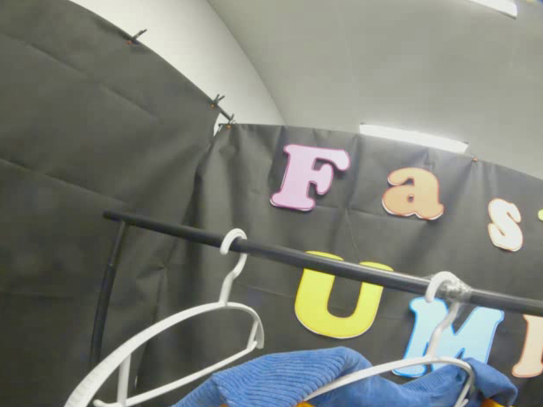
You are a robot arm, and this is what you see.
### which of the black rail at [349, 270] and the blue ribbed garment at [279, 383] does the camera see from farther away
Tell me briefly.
The black rail, I'd say.

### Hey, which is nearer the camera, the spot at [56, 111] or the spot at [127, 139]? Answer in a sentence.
The closer one is the spot at [56, 111].

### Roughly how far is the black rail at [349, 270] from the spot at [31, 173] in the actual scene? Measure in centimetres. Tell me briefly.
Around 82.9 cm.

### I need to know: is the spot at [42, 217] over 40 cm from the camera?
Yep.

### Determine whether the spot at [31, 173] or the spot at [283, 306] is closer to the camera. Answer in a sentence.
Pretty sure it's the spot at [31, 173].

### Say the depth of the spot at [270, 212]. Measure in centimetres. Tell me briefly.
Roughly 112.6 cm from the viewpoint.

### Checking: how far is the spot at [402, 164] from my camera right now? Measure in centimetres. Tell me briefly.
Roughly 106.1 cm from the viewpoint.

